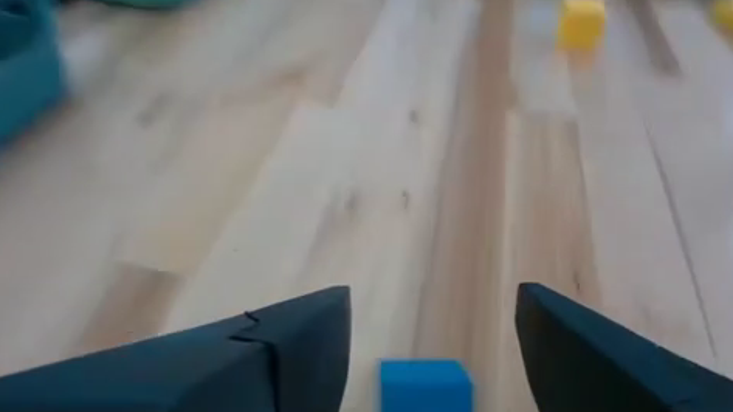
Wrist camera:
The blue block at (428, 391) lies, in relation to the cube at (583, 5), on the left side of it in the image.
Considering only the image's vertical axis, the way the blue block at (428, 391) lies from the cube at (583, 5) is down.
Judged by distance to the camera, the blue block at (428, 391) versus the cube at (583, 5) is closer.
